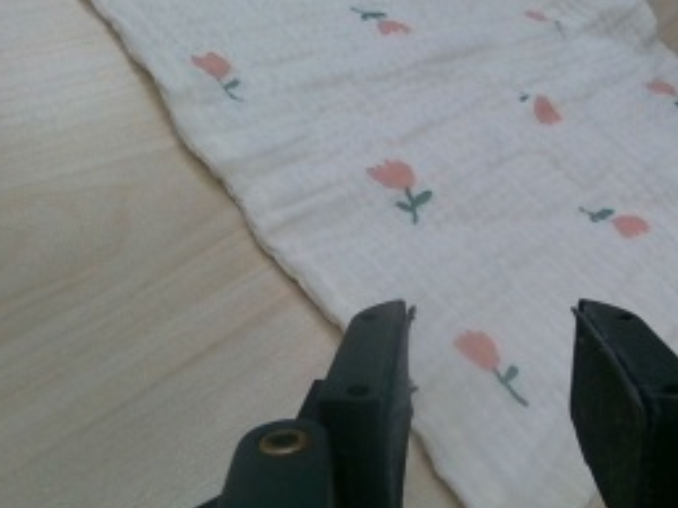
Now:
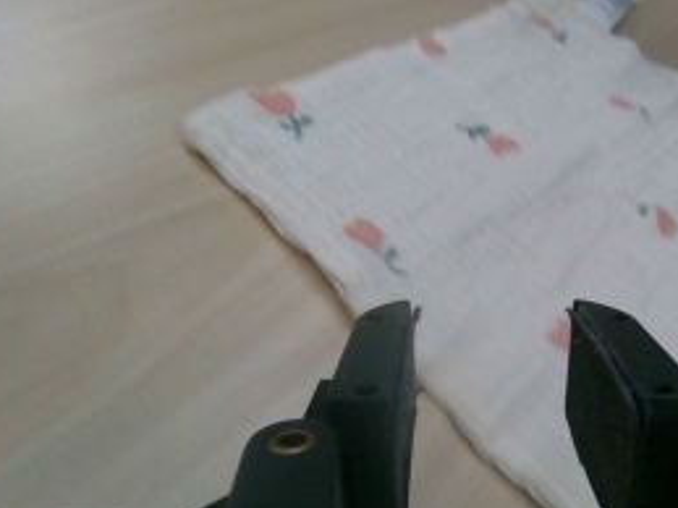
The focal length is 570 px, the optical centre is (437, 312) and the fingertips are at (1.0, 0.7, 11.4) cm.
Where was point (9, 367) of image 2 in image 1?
[6, 270]
